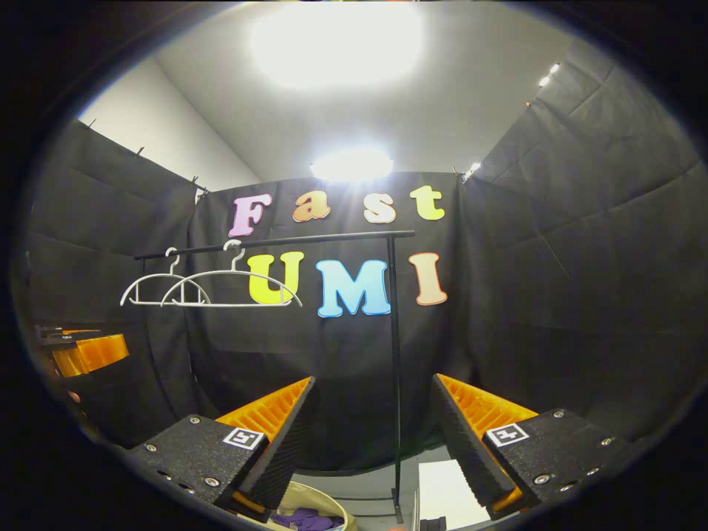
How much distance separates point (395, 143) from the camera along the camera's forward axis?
256.5 centimetres

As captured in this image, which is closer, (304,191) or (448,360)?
(448,360)

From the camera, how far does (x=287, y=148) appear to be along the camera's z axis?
8.639ft

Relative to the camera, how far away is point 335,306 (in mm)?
1017

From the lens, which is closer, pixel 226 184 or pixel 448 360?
pixel 448 360

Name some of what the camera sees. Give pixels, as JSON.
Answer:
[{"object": "hangers", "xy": [211, 287]}, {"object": "white sheet", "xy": [443, 490]}]

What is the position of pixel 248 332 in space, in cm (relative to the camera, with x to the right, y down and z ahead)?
(-47.0, 33.1, 92.8)

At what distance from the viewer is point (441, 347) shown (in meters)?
0.981

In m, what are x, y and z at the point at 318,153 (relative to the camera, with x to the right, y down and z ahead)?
(-0.495, -1.688, 2.780)

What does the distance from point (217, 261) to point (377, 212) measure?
95.4 cm

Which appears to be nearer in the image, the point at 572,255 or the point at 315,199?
the point at 572,255

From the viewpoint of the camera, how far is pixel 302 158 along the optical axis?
2.884 metres

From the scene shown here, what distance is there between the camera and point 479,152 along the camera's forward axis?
2476mm

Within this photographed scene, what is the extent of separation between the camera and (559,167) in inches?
16.00

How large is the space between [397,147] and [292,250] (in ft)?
7.661

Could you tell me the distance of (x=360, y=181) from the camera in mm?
1393

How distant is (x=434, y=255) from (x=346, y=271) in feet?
1.429

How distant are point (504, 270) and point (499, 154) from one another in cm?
57.0
